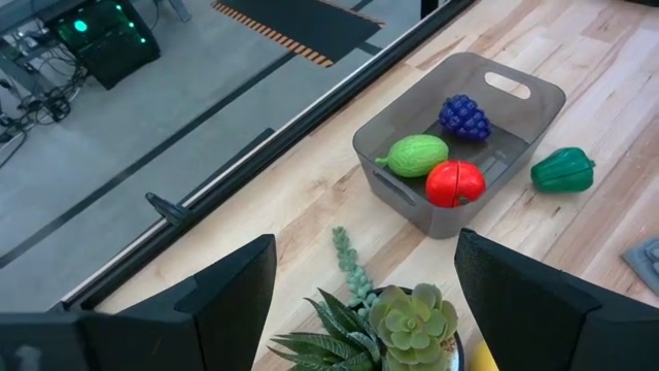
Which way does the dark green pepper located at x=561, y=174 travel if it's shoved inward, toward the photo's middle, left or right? left
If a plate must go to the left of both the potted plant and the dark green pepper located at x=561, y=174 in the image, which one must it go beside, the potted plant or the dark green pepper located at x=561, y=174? the potted plant
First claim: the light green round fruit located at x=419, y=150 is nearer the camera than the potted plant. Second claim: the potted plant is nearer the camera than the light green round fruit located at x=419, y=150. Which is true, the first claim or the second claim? the second claim
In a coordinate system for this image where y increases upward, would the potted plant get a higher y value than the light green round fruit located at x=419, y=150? no
